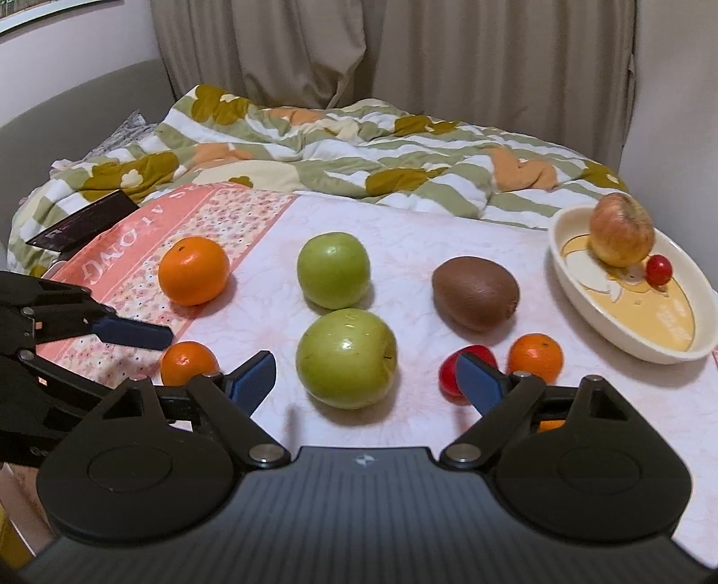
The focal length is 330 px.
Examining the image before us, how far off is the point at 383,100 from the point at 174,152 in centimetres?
87.5

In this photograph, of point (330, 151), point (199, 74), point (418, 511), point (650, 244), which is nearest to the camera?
point (418, 511)

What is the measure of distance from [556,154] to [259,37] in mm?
1252

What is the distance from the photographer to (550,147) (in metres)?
1.017

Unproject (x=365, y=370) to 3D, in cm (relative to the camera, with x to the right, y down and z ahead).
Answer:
(0.1, 4.4, 15.4)

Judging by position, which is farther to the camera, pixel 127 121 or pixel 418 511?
pixel 127 121

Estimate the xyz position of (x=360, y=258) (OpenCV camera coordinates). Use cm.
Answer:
(-0.2, -1.3, 22.2)

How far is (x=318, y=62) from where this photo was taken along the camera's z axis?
3.691 ft

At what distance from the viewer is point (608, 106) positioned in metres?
0.954

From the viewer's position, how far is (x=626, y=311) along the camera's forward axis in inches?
8.56

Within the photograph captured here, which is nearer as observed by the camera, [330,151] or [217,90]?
[330,151]

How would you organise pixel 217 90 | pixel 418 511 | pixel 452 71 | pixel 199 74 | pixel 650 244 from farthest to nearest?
pixel 199 74 → pixel 452 71 → pixel 217 90 → pixel 650 244 → pixel 418 511

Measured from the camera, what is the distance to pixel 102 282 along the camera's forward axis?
262mm

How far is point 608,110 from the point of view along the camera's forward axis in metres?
0.967

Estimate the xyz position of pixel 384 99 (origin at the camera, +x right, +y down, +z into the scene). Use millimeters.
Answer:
(89, -761, 1287)

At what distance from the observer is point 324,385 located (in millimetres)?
159

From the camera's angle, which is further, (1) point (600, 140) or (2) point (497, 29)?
(1) point (600, 140)

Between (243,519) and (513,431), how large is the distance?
0.057 m

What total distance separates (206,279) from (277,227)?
0.109 metres

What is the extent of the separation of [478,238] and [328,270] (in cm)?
15.7

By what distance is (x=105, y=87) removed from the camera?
92.5 centimetres

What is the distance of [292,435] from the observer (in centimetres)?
16.8

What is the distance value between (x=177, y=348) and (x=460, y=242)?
242 millimetres
